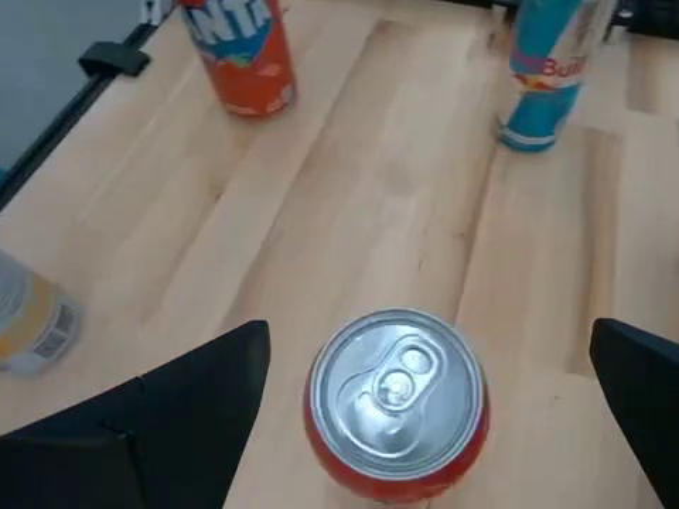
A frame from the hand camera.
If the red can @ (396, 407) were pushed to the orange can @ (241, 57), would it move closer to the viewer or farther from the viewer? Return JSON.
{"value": "farther"}

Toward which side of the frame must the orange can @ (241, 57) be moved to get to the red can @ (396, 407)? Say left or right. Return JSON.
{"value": "right"}

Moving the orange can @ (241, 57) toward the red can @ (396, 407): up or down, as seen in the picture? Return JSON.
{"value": "down"}

